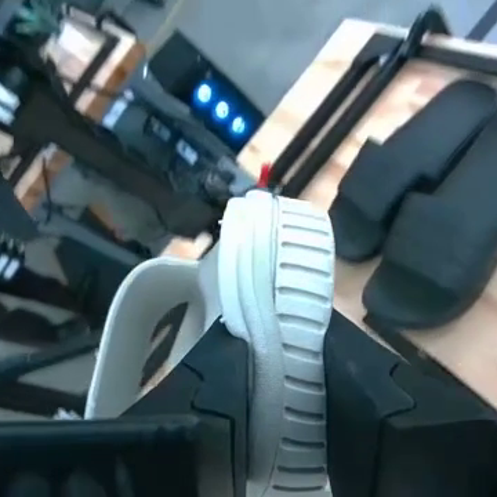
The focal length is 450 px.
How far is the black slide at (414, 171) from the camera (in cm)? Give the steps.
Actual span ≈ 8.1 cm
Opposite edges: (383, 144), (432, 187)
Span in pixels = √((432 - 383)² + (187 - 144)²) = 65 px
Distance from the camera = focal length × actual span / span in pixels = 450 × 8.1 / 65 = 56.1 cm
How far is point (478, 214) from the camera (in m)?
0.449
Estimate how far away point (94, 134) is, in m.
0.506
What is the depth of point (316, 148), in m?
0.687
